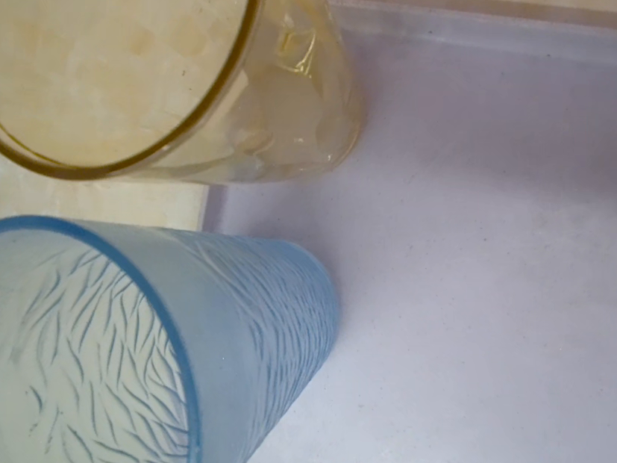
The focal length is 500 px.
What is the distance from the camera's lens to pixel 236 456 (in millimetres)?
121

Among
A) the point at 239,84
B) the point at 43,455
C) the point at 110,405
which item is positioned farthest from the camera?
the point at 110,405

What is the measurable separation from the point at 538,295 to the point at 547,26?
0.103 metres

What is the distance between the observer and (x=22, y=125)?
4.83 inches

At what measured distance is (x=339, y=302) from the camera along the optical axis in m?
0.235

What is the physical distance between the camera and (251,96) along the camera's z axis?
110 millimetres

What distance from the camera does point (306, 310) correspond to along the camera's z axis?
0.182 m

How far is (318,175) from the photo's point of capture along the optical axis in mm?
233

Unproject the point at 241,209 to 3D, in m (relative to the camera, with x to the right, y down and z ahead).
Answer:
(-0.032, -0.010, 0.251)

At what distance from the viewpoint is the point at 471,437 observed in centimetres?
21.5

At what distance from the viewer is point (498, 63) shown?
210 mm

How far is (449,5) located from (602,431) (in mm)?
183

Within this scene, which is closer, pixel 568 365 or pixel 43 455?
pixel 43 455

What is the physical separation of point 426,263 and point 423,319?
0.079 feet

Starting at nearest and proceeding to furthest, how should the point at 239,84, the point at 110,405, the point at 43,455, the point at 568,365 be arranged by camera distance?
the point at 239,84 → the point at 43,455 → the point at 110,405 → the point at 568,365

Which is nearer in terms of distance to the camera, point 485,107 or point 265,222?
point 485,107

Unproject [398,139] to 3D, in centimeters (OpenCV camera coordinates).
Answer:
(4.1, -3.9, 22.4)

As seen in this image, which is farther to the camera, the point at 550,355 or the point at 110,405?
the point at 550,355

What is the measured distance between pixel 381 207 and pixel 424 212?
0.019 metres

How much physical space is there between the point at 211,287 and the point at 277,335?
0.107 ft

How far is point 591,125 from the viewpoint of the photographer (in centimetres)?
19.8

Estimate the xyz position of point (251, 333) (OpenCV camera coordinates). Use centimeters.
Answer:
(-1.4, 2.5, 13.3)

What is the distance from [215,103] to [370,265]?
143mm
